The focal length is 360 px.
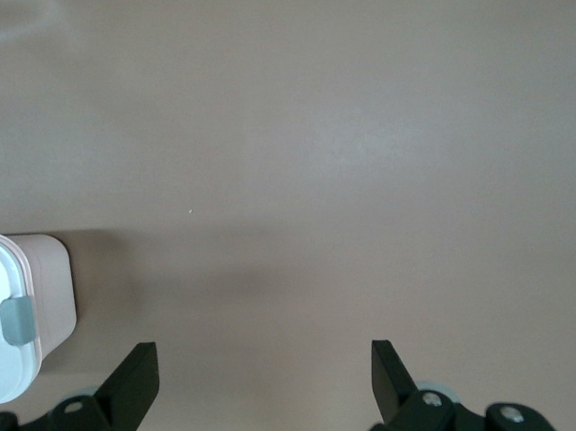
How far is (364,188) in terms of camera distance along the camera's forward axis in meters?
0.62

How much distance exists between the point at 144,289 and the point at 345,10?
1.922ft

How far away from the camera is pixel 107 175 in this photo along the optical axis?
0.63 m

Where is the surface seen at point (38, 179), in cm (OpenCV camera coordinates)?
(-43.8, -6.3, 63.2)

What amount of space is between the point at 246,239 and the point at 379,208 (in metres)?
0.23

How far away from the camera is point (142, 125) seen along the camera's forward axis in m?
0.62

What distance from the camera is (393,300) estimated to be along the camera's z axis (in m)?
0.64

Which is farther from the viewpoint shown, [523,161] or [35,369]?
[523,161]

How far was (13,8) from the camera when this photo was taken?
1.976ft

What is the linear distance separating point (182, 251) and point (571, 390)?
2.420 ft

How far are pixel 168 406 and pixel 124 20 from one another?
68.8 centimetres

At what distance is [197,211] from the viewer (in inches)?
24.77

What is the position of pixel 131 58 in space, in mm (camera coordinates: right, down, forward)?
(-262, -264, 604)

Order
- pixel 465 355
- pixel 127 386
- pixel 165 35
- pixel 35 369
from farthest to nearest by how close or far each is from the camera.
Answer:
1. pixel 465 355
2. pixel 165 35
3. pixel 35 369
4. pixel 127 386

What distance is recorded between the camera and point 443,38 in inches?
23.00

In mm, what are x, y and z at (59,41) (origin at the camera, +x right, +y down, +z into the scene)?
(-385, -293, 605)

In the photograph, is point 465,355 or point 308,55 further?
point 465,355

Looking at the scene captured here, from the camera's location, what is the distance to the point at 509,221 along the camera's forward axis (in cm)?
61.3

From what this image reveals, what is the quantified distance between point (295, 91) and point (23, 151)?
1.587ft

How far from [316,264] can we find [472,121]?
35.5cm

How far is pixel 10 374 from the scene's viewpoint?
49.9 cm

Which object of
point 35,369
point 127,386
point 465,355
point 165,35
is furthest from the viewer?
point 465,355

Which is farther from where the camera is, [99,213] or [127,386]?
[99,213]
